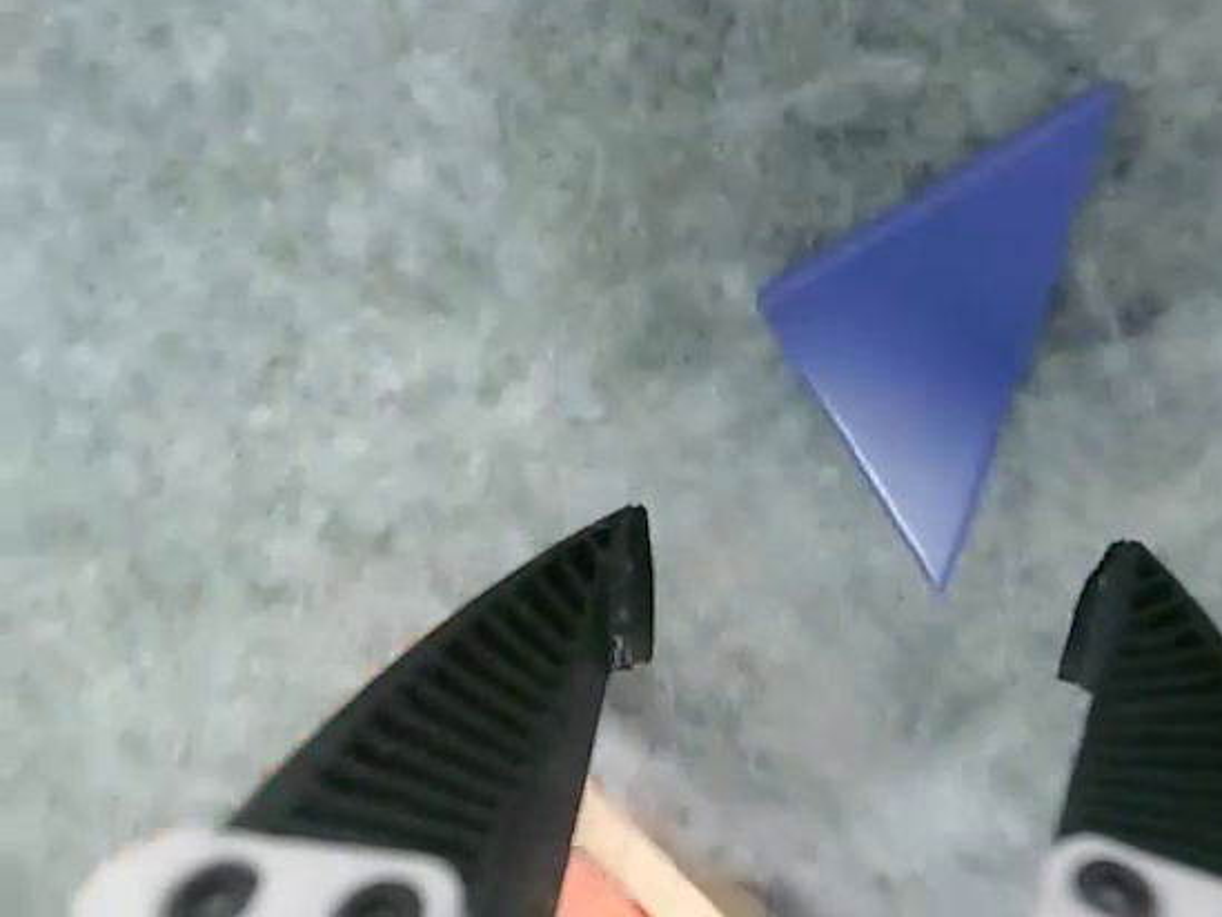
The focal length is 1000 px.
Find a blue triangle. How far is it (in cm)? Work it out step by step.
Location: (907, 326)
Edges: (816, 258), (1035, 340)
Apparent size = sqrt((1035 - 816)**2 + (340 - 258)**2) = 234 px
True size ~ 3.0 cm
Distance from the camera = focal length * true size / apparent size = 1000 * 3.0 / 234 = 12.8 cm
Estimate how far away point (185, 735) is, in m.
0.184
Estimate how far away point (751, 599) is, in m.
0.153
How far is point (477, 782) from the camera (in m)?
0.085
